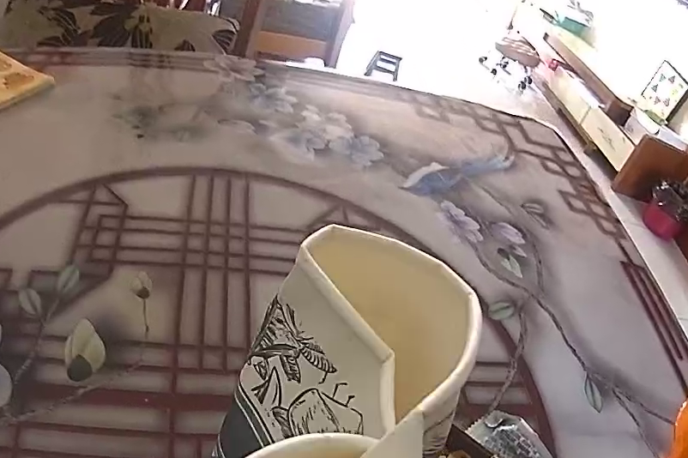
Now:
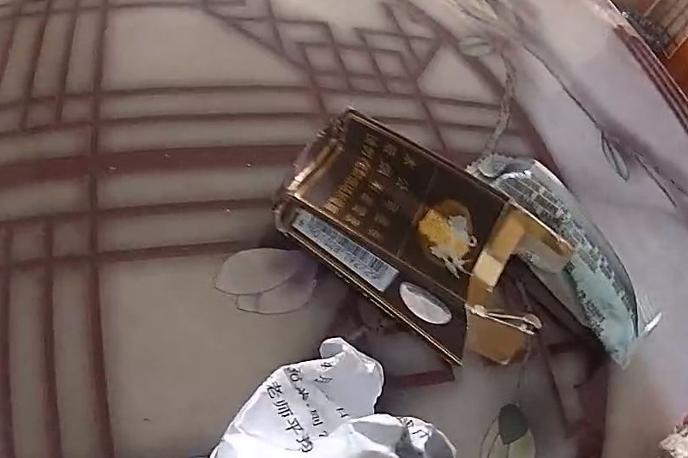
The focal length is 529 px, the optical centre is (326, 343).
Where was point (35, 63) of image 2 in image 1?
[203, 314]
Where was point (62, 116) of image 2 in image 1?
[227, 363]
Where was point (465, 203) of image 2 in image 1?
[468, 452]
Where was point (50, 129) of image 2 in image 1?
[220, 372]
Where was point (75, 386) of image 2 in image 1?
out of view
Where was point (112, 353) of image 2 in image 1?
out of view
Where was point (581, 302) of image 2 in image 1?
out of view
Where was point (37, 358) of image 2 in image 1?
out of view
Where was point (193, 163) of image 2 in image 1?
hidden
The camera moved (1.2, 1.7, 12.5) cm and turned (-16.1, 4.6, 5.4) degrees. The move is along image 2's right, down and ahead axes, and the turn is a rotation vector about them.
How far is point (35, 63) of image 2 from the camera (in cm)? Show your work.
Match in image 1: (203, 314)
Lens distortion: too large to triangulate
Depth by eye ≈ 16.8 cm
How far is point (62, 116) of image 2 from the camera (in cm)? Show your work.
Match in image 1: (227, 363)
Lens distortion: too large to triangulate
Depth by eye ≈ 16.1 cm
